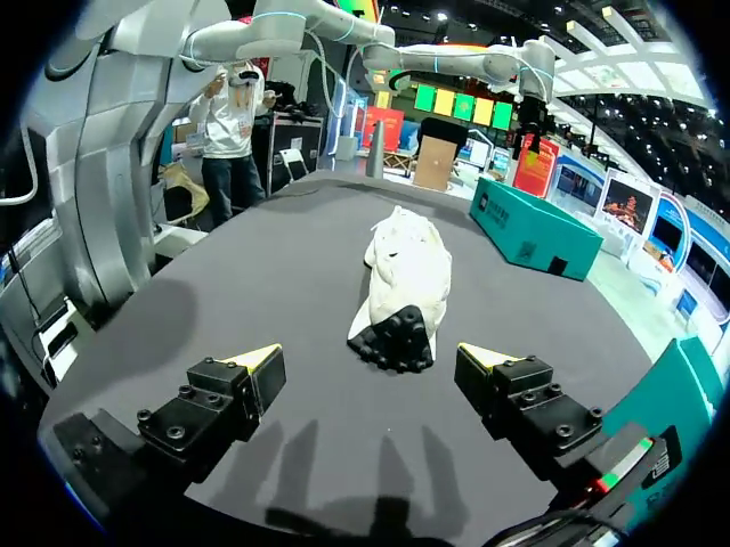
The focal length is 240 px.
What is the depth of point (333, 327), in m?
0.26
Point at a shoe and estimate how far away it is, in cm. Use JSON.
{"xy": [399, 318], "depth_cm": 18.6}
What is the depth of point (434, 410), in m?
0.18
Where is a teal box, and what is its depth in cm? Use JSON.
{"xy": [536, 236], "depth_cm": 44.3}
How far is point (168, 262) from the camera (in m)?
0.63
